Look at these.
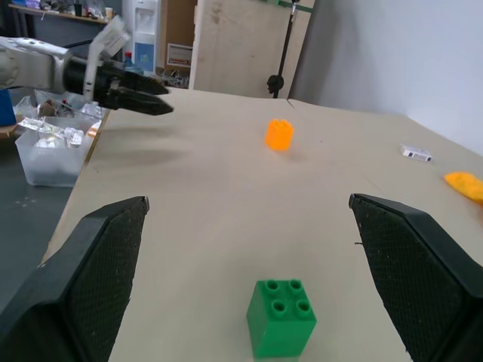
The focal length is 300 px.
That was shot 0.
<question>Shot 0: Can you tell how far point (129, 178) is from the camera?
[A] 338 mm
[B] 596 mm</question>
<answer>A</answer>
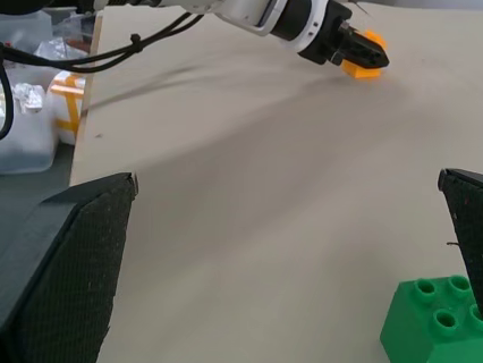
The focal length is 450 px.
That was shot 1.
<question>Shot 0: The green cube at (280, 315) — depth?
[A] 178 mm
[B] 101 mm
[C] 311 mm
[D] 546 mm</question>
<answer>A</answer>
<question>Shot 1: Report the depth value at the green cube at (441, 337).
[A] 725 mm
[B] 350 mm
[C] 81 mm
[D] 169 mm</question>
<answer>D</answer>
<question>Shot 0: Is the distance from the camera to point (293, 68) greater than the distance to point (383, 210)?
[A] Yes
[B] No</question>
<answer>A</answer>
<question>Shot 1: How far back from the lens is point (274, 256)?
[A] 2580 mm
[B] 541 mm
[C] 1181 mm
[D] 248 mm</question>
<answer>D</answer>
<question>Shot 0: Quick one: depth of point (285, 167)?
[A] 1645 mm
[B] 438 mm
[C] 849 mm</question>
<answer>B</answer>
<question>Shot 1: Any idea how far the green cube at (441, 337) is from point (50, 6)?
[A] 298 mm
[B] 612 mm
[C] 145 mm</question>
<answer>A</answer>
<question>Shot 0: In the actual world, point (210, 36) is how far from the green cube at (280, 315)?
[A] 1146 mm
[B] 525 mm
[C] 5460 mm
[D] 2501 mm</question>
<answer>A</answer>
